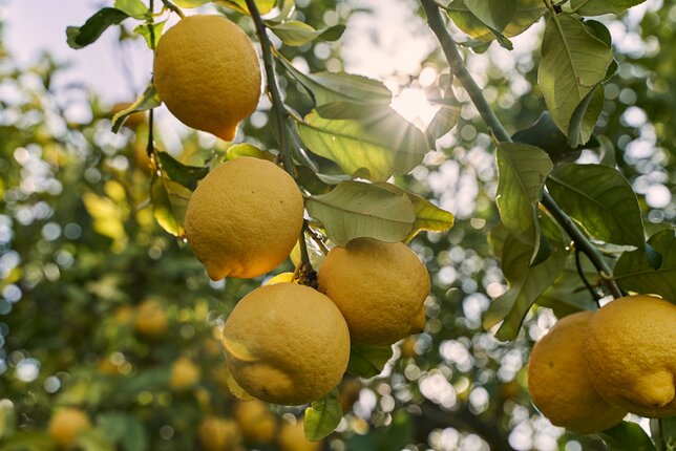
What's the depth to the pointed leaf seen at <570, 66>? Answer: That's 61.4 cm.
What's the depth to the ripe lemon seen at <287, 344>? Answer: That's 57.3 cm.
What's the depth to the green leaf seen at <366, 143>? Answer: That's 68.1 cm.
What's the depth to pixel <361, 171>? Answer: That's 66.8 cm.
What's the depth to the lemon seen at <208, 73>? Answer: That's 65.6 cm.
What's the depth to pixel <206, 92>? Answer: That's 65.8 cm.
